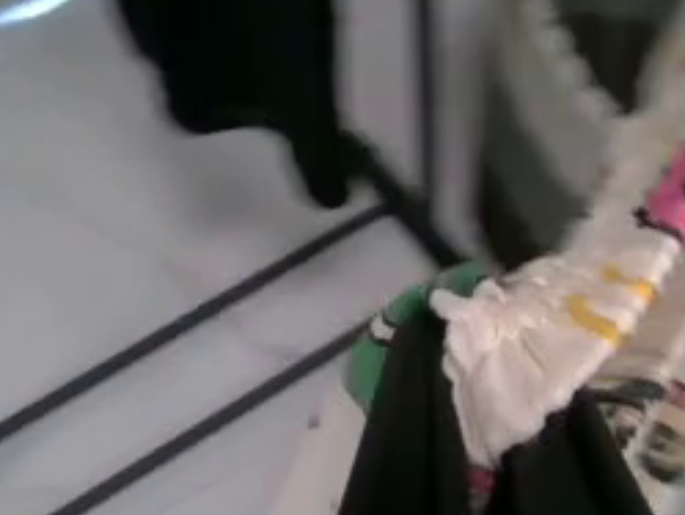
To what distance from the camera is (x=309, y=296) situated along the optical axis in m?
1.14

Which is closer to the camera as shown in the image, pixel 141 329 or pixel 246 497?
pixel 246 497

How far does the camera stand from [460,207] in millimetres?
1189

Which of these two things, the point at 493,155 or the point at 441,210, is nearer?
the point at 493,155

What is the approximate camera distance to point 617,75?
3.935 feet

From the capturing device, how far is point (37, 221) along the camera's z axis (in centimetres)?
125.4

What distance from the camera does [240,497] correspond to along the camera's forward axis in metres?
0.99

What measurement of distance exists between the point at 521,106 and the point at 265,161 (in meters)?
0.52

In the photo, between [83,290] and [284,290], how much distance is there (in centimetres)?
26.5

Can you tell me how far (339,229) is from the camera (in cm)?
119.2

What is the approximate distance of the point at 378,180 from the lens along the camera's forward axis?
122.1 centimetres

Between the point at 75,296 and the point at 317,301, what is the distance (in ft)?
1.04

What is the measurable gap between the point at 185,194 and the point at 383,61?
363mm

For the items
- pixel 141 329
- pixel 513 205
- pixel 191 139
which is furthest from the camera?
pixel 191 139

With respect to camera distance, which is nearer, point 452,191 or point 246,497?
point 246,497

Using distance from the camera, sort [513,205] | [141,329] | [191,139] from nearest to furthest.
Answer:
1. [513,205]
2. [141,329]
3. [191,139]

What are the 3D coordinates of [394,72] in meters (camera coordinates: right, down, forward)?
(0.081, -0.270, 1.355)

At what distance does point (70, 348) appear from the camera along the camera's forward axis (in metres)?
1.13

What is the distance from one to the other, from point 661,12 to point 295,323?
0.60m

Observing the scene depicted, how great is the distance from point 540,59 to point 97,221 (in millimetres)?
705

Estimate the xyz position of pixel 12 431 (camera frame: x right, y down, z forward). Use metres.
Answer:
(-0.393, 0.209, 1.070)

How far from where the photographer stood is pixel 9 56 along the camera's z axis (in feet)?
4.73

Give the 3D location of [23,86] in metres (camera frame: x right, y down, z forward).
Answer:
(-0.479, -0.254, 1.404)
